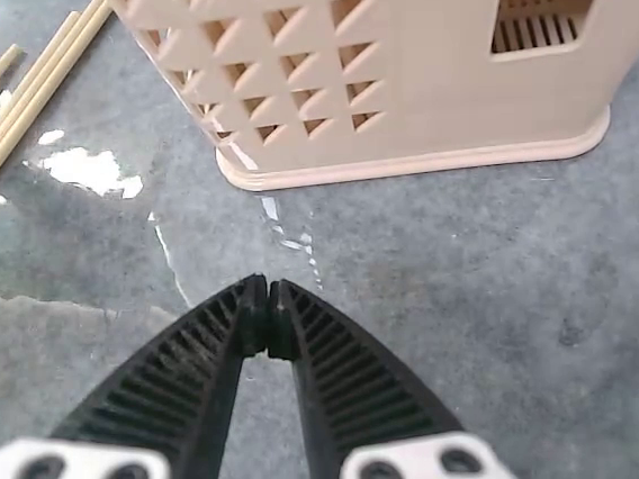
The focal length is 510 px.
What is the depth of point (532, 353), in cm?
15.6
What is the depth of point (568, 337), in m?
0.156
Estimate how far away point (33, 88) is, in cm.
24.2
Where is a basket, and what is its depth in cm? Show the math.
Position in the image: (412, 62)
Endpoints: (155, 65), (631, 65)
Size in the image = 631 - 155 = 476 px
Actual size: about 13.0 cm
Depth = focal length * actual size / size in the image = 510 * 13.0 / 476 = 13.9 cm
